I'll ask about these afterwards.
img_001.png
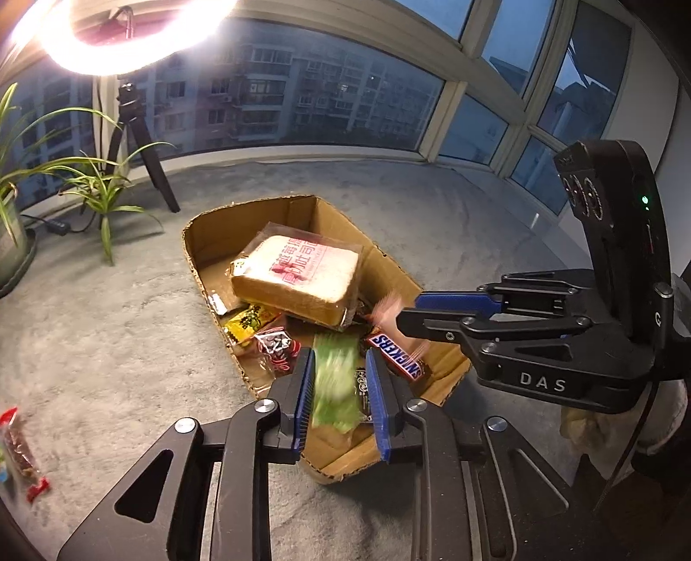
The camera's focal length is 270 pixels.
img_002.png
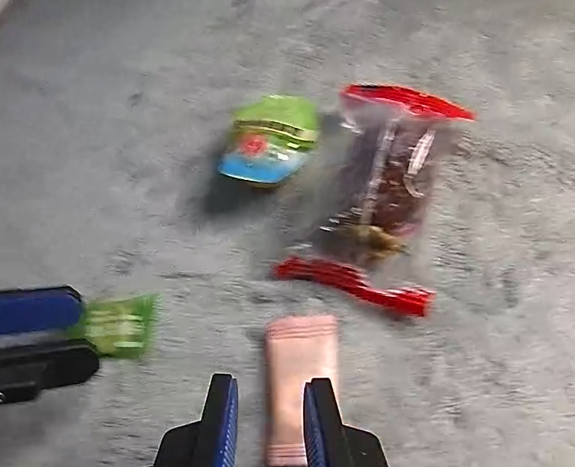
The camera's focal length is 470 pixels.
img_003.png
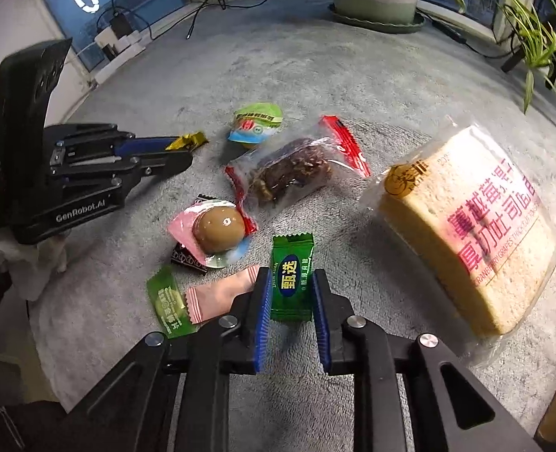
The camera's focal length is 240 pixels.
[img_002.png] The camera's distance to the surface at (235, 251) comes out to 18.4 centimeters.
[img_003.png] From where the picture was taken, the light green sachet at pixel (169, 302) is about 13.6 centimeters away.
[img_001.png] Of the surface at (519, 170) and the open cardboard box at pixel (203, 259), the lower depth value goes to the open cardboard box at pixel (203, 259).
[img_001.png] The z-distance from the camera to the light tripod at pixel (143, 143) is 23.5 centimeters.
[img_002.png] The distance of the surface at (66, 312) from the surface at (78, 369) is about 3.2 centimeters.
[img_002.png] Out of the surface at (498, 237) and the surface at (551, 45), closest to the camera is the surface at (498, 237).
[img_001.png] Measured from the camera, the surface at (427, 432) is 6.5 centimeters away.
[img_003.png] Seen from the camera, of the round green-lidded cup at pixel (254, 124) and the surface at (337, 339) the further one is the round green-lidded cup at pixel (254, 124).
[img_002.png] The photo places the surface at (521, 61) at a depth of 19.4 centimeters.
